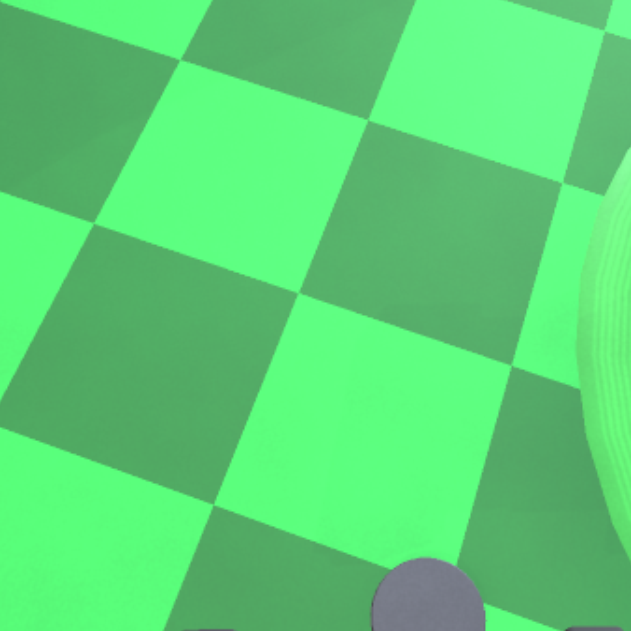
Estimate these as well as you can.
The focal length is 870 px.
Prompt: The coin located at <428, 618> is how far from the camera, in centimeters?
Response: 16.3 centimeters

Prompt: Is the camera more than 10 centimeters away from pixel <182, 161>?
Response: yes

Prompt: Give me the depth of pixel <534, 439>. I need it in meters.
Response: 0.178 meters

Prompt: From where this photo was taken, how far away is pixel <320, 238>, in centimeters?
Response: 19.4 centimeters

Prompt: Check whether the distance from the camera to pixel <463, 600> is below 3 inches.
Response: no

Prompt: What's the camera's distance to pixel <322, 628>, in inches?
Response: 6.4 inches

